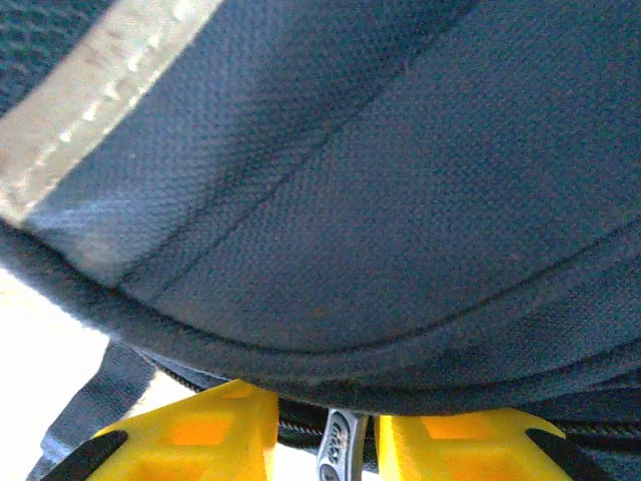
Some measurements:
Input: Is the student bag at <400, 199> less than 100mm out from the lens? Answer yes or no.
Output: yes
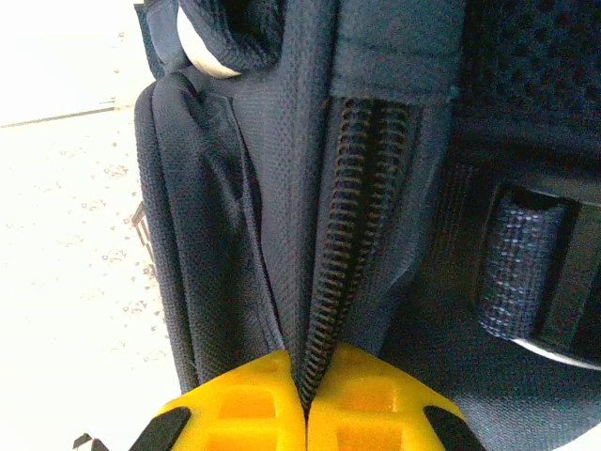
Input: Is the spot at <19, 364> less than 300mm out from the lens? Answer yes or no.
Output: no
